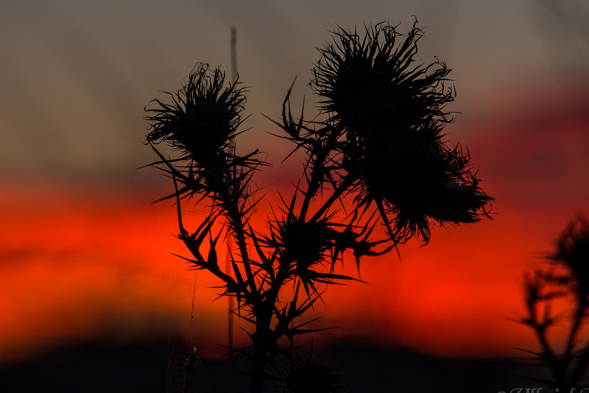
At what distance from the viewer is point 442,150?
5875mm

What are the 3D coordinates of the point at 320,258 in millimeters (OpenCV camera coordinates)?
(329, 802, 4963)

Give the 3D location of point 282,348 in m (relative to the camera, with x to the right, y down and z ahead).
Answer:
(-0.15, 1.95, 4.93)

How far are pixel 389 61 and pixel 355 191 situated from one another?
186 centimetres

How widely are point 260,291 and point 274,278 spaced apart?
0.81 feet

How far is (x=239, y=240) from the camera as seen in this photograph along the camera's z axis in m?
5.19

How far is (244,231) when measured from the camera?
16.5ft

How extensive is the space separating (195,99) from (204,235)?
1906 mm

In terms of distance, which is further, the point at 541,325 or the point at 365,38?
the point at 365,38

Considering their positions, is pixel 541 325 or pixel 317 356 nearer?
pixel 541 325

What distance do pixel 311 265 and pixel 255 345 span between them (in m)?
1.22

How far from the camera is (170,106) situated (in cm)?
528

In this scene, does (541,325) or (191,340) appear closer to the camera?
(541,325)

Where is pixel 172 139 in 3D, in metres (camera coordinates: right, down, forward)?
(-1.67, -0.79, 5.28)

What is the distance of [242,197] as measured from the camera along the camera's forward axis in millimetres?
5135

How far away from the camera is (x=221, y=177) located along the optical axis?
16.7 ft

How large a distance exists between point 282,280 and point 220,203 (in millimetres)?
1324

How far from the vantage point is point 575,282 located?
158 inches

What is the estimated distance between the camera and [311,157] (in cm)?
527

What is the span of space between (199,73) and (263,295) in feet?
10.4

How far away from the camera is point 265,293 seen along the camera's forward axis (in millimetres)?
5015
